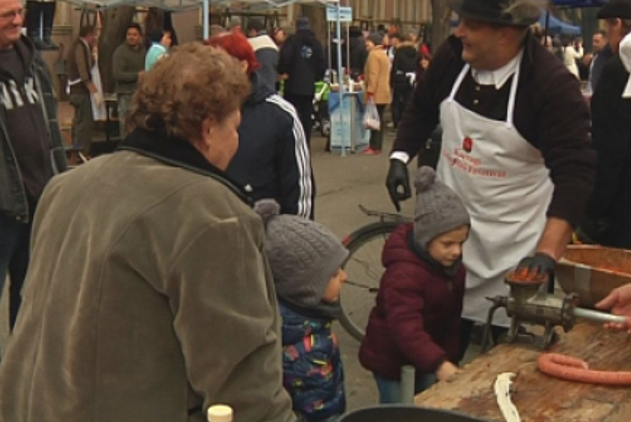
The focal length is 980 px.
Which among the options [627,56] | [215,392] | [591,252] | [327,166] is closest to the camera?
[215,392]

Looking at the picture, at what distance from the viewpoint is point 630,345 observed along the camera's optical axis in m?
3.41

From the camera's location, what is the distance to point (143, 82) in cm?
213

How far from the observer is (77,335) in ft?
6.58

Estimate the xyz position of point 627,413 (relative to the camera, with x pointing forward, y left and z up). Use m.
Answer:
(2.80, -0.86, -0.57)

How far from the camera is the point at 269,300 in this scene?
209 centimetres

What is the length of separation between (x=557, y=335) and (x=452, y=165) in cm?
114

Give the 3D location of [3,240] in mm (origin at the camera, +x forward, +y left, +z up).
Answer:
(4476, 1461, -138)

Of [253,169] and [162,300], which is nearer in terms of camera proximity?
[162,300]

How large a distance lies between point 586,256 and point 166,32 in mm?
12907

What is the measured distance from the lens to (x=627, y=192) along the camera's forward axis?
17.3 feet

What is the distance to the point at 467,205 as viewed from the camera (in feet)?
14.5

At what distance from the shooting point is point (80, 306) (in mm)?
1995

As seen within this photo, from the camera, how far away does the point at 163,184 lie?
1998mm

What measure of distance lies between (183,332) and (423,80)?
275 cm

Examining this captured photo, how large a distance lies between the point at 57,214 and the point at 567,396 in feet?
5.24

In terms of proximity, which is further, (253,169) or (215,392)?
(253,169)

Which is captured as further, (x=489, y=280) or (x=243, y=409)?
(x=489, y=280)

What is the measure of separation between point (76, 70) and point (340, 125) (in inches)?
165

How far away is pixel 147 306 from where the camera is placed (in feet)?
6.53

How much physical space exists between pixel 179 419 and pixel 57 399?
275 millimetres

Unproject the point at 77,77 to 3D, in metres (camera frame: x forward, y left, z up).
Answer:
(14.21, 3.49, 1.96)

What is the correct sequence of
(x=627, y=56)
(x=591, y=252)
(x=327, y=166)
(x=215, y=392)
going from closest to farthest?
(x=215, y=392)
(x=627, y=56)
(x=591, y=252)
(x=327, y=166)
